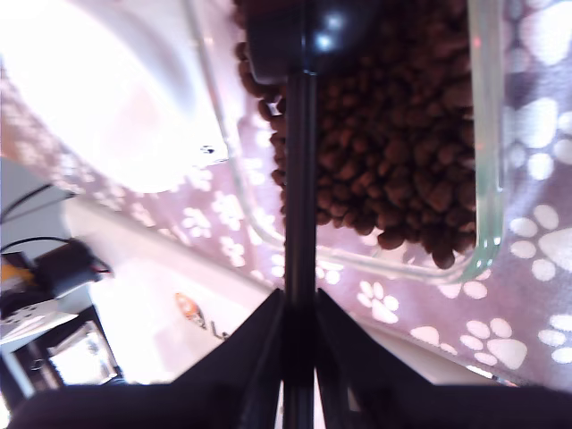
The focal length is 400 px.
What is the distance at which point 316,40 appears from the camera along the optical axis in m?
0.11

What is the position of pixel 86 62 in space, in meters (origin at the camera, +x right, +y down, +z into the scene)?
(-0.128, -0.096, 0.254)

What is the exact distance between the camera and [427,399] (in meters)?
0.06

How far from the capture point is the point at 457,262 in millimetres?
150

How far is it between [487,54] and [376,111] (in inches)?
1.91

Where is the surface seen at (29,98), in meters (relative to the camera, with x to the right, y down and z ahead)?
(-0.175, -0.079, 0.271)

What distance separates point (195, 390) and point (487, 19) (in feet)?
0.41

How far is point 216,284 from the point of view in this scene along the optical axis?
1.225ft

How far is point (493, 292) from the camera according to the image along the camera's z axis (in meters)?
0.20

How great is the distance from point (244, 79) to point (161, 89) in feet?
0.17

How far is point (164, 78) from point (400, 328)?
0.20m

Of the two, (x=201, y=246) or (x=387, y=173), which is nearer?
(x=387, y=173)

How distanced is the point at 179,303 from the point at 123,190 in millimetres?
135

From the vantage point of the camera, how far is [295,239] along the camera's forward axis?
118mm

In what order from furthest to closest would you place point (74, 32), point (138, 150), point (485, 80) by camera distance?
point (138, 150) > point (74, 32) > point (485, 80)

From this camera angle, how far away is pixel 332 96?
0.568 feet

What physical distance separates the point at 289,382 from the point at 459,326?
0.14m

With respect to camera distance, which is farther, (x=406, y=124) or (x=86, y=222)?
(x=86, y=222)

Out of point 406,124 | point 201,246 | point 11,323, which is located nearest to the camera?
point 406,124

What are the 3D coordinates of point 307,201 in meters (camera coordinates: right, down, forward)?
(0.004, -0.004, 0.119)

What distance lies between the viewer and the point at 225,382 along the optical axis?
78mm

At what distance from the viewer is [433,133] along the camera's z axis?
0.465 feet

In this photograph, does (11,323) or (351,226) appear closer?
(351,226)
